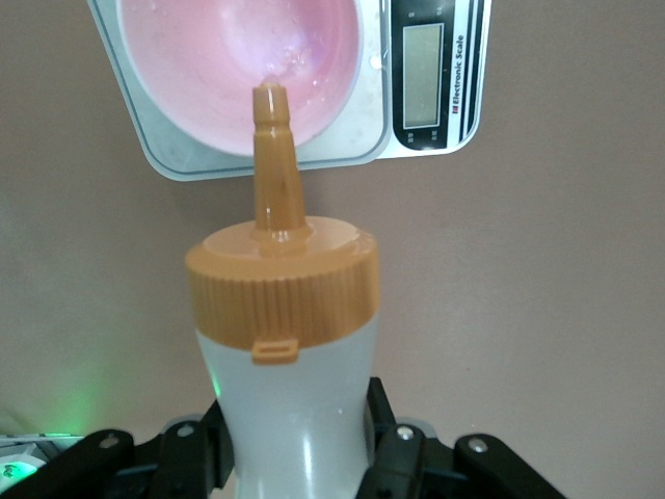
| farther from camera (the bottle vs the point at <640, 401>) | point at <640, 401> |
| foreground pick, the point at <642, 356> vs the point at <285, 419> | point at <285, 419> |
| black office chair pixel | not in frame |
